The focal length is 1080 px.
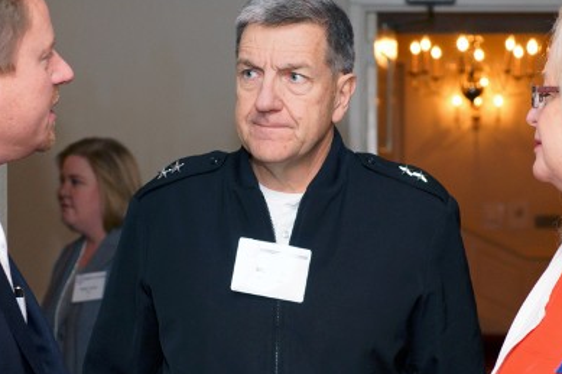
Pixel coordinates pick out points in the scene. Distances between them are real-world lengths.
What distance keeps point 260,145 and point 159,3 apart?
3.14 metres

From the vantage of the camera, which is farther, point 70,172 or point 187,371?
point 70,172

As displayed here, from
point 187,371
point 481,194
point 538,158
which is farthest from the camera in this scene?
point 481,194

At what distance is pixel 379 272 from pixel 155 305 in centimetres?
49

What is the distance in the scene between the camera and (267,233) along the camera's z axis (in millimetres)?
2335

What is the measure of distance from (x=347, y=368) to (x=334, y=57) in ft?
2.22

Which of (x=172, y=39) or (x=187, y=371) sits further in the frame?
(x=172, y=39)

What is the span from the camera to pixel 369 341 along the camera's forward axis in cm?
227

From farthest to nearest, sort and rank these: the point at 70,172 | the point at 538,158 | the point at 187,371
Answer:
the point at 70,172 > the point at 187,371 > the point at 538,158

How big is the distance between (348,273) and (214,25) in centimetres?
313

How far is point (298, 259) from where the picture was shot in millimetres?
2294

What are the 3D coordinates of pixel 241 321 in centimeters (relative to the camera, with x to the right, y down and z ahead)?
(-8, 28, 227)

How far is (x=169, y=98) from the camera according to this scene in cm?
531

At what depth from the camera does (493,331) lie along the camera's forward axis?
33.5 feet

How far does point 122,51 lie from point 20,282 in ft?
11.2

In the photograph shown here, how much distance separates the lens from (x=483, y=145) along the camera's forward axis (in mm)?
10963

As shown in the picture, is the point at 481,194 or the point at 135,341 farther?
the point at 481,194

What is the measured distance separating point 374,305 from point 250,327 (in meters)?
0.27

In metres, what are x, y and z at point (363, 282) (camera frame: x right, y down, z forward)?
(0.18, 0.20, 2.31)

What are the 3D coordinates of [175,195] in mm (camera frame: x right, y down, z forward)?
(-238, 20, 2461)

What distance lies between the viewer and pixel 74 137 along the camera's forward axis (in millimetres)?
5356

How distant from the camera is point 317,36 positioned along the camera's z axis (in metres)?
2.35

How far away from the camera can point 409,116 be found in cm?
1113
